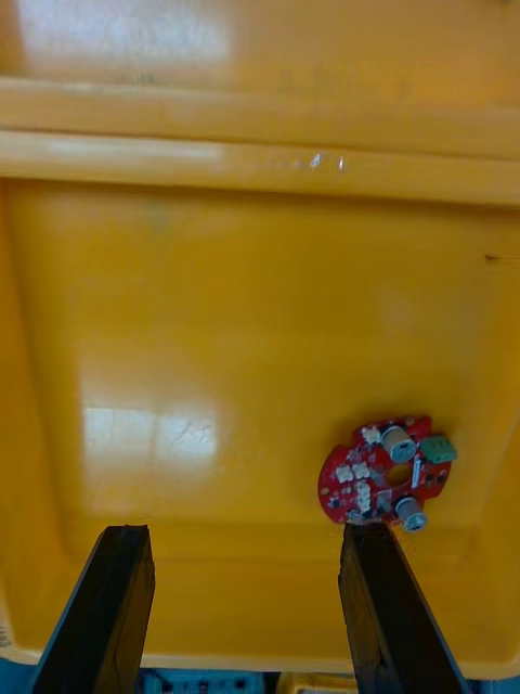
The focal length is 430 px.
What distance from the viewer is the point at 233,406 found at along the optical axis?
26.0cm

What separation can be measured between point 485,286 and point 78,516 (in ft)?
0.988

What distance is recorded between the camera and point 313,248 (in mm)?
221

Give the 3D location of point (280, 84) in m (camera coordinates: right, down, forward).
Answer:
(0.014, -0.114, 0.190)

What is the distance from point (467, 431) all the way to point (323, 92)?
0.701ft

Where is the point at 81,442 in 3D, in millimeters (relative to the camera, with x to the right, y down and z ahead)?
(-108, 68, 273)

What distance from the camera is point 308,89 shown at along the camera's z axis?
0.626 ft

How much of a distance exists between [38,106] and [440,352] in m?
0.226

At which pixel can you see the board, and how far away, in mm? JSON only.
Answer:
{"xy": [385, 484], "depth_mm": 272}

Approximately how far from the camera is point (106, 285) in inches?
9.02

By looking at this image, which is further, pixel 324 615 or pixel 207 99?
pixel 324 615

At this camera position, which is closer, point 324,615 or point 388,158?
point 388,158

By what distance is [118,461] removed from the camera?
0.279 meters

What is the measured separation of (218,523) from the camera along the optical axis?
11.87 inches

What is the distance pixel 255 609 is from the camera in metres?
0.291

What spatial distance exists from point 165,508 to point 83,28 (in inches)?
10.91

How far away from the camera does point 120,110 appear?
0.140m
